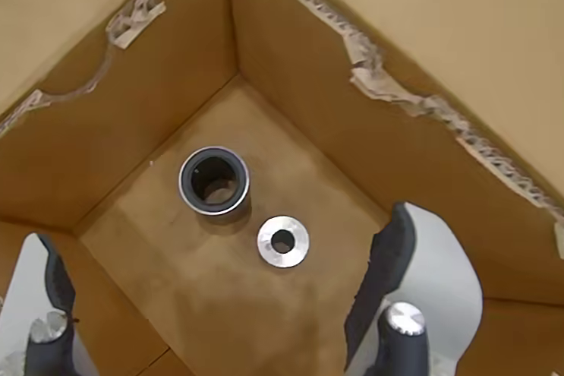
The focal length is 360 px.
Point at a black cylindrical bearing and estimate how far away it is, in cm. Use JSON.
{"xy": [213, 176], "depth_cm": 28.8}
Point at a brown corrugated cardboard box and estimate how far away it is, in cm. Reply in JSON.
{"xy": [395, 17], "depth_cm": 16.9}
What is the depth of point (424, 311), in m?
0.08
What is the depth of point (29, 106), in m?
0.19
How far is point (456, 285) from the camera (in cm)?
8.2
